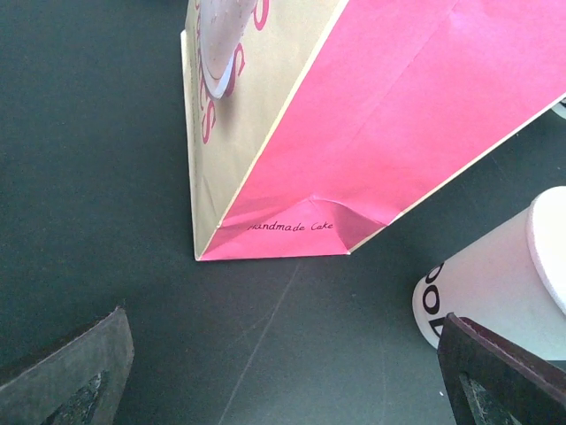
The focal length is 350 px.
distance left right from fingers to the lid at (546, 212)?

12.6 cm to the right or so.

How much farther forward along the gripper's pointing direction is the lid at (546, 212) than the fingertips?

Approx. 8.1 cm.

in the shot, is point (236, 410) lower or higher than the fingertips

In the shot, point (236, 410) appears lower than the fingertips.

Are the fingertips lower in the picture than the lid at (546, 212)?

Yes.

